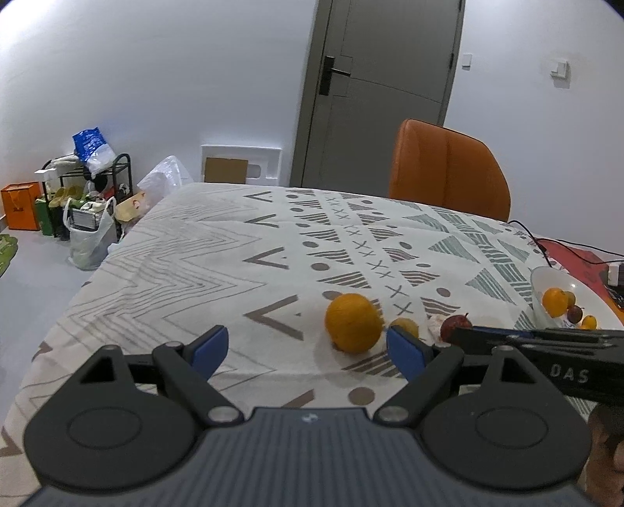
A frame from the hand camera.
The width of the large orange is 1.7 inches.
From the camera's viewpoint, the closer of the patterned table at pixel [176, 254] and the large orange is the large orange.
From where the picture was taken, the red apple is about 6.9 inches away.
